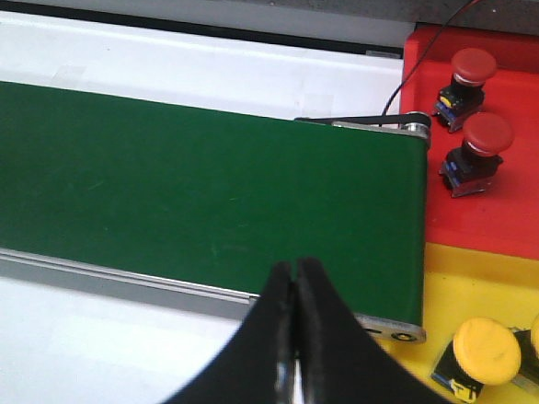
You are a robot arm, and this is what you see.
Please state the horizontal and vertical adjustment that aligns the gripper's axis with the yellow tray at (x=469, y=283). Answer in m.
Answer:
right 0.138, down 0.141
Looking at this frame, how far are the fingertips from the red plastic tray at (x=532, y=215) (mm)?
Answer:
349
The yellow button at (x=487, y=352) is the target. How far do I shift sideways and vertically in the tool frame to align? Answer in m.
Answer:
right 0.110, down 0.119
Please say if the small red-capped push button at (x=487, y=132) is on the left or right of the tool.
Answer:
right
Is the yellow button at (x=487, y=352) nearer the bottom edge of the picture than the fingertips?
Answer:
Yes
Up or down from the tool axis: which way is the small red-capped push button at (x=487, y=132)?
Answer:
down
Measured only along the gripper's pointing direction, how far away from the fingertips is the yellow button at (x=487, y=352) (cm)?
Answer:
11.4
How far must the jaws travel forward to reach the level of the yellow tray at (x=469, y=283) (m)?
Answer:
0.214
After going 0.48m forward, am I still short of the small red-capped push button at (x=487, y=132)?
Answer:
No
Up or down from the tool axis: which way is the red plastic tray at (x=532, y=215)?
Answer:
down
